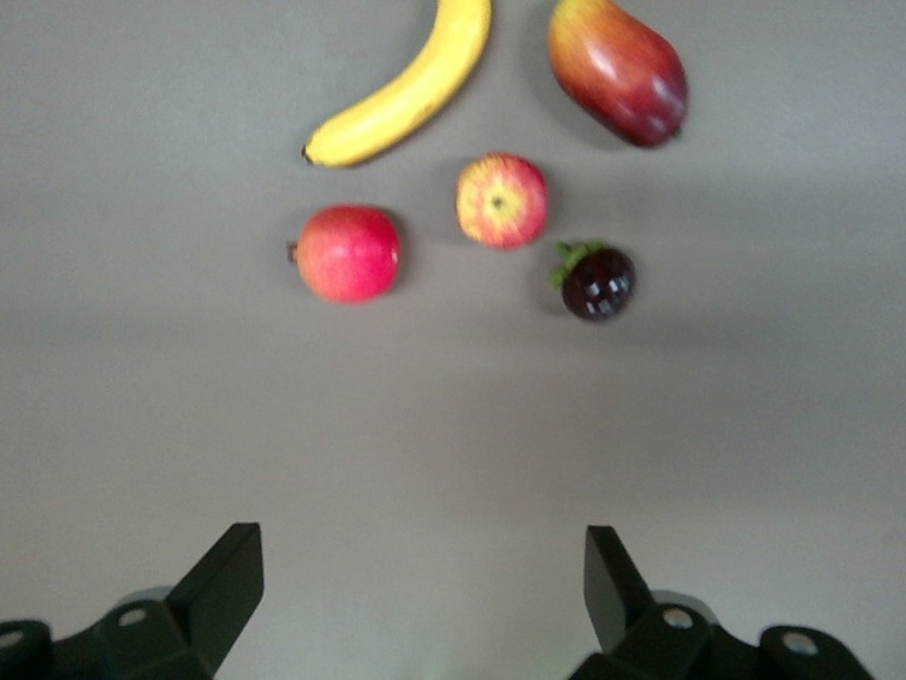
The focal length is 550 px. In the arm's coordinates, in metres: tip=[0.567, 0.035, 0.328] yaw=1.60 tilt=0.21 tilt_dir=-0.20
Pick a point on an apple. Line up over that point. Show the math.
Apple: at (501, 190)
Where the gripper would land: (463, 307)
Gap right in the picture: about 0.031 m
Gap up in the picture: about 0.099 m
Picture right, in the arm's axes = (cos(yaw), sin(yaw)) = (cos(1.60), sin(1.60)) = (-0.029, 1.000)
Picture up, in the arm's axes = (-sin(yaw), cos(yaw)) = (-1.000, -0.029)
Move = gap right * picture right + gap up * picture up = 0.031 * (-0.029, 1.000) + 0.099 * (-1.000, -0.029) = (-0.100, 0.028) m
Target = tip + move = (0.567, 0.035) + (-0.100, 0.028) = (0.467, 0.063) m
Distance to move = sqrt((-0.100)^2 + 0.028^2) = 0.104 m
Already lined up (within 0.02 m)? 0.104 >= 0.02, so no
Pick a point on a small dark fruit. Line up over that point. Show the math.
Small dark fruit: at (596, 275)
Where the gripper would land: (463, 307)
Gap right in the picture: about 0.104 m
Gap up in the picture: about 0.036 m
Picture right, in the arm's axes = (cos(yaw), sin(yaw)) = (cos(1.60), sin(1.60)) = (-0.029, 1.000)
Picture up, in the arm's axes = (-sin(yaw), cos(yaw)) = (-1.000, -0.029)
Move = gap right * picture right + gap up * picture up = 0.104 * (-0.029, 1.000) + 0.036 * (-1.000, -0.029) = (-0.039, 0.103) m
Target = tip + move = (0.567, 0.035) + (-0.039, 0.103) = (0.528, 0.138) m
Distance to move = sqrt((-0.039)^2 + 0.103^2) = 0.110 m
Already lined up (within 0.02 m)? 0.110 >= 0.02, so no
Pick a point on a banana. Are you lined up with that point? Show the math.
Banana: at (401, 106)
Where the gripper would land: (463, 307)
Gap right in the picture: about -0.040 m
Gap up in the picture: about 0.159 m
Picture right, in the arm's axes = (cos(yaw), sin(yaw)) = (cos(1.60), sin(1.60)) = (-0.029, 1.000)
Picture up, in the arm's axes = (-sin(yaw), cos(yaw)) = (-1.000, -0.029)
Move = gap right * picture right + gap up * picture up = -0.040 * (-0.029, 1.000) + 0.159 * (-1.000, -0.029) = (-0.158, -0.045) m
Target = tip + move = (0.567, 0.035) + (-0.158, -0.045) = (0.409, -0.010) m
Distance to move = sqrt((-0.158)^2 + (-0.045)^2) = 0.164 m
Lined up (within 0.02 m)? 0.164 >= 0.02, so no
